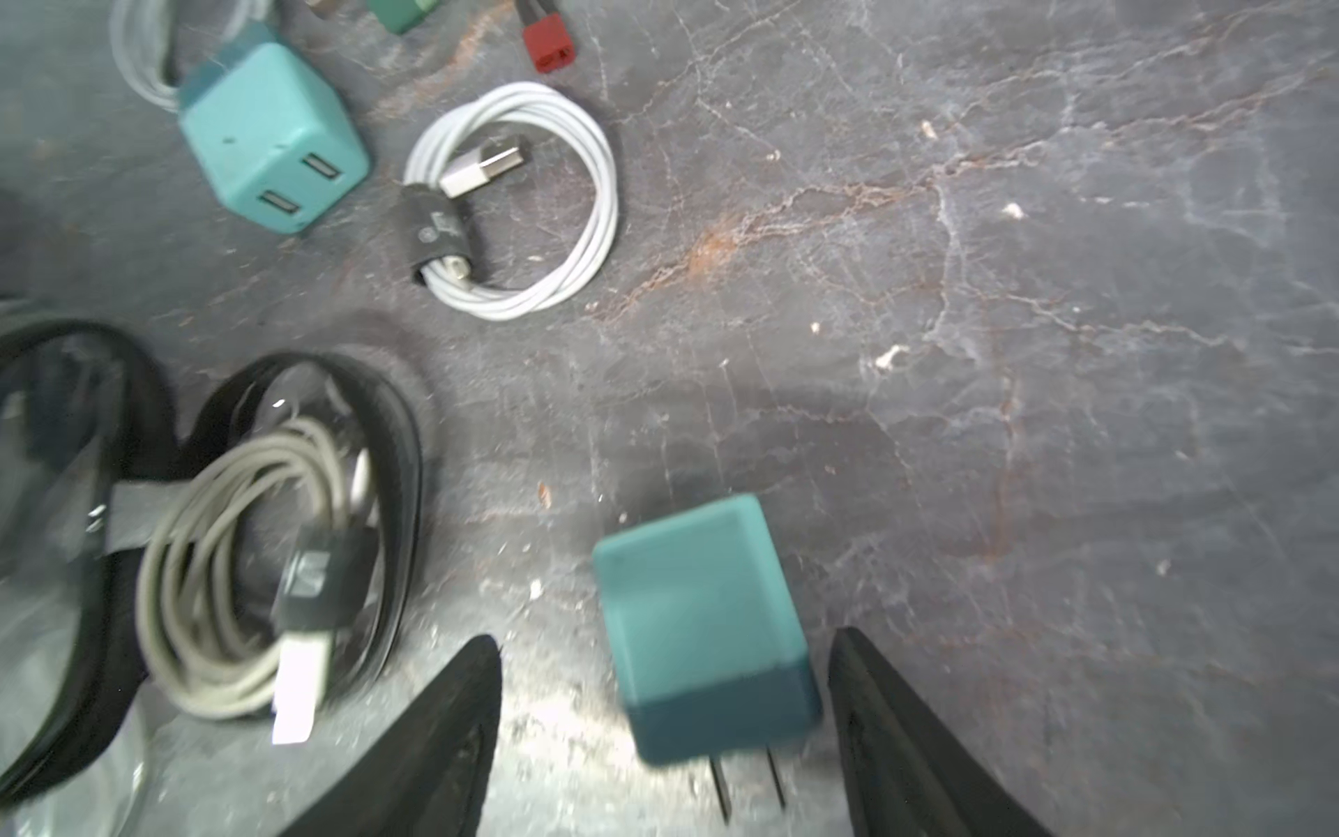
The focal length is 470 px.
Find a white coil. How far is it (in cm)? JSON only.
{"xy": [600, 218], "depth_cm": 13.5}
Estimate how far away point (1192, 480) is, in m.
0.107
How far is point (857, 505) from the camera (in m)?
0.120
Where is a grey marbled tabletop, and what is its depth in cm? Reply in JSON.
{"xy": [1014, 362], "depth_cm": 11.7}
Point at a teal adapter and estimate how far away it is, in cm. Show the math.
Location: (702, 623)
Endpoints: (613, 666), (795, 608)
Span in the image = √((795 - 613)² + (666 - 608)²) = 191 px
Physical span ≈ 4.1 cm
Distance from the camera = focal length · physical span / span in the image = 470 · 4.1 / 191 = 10.1 cm
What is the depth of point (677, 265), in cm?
13.8
